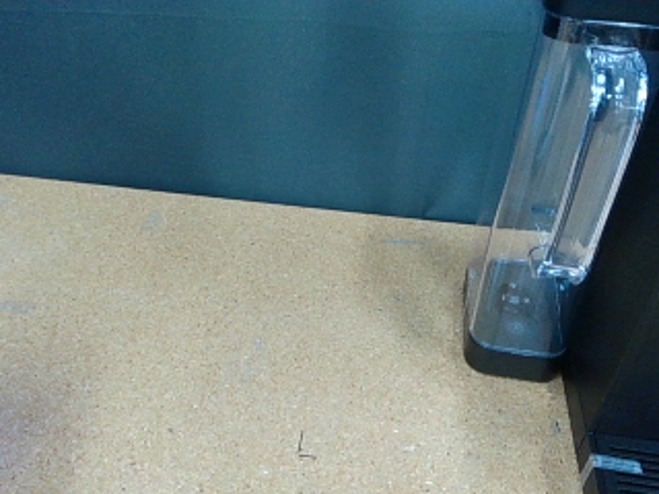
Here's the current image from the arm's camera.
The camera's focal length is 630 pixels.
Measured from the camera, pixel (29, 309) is 0.554 m away.
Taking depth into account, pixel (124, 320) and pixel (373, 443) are 0.242 m apart.
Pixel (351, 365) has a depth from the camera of 0.519 m.
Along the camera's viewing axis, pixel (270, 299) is 0.577 m out.
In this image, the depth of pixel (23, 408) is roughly 0.473 m.
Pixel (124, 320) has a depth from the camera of 0.548 m.
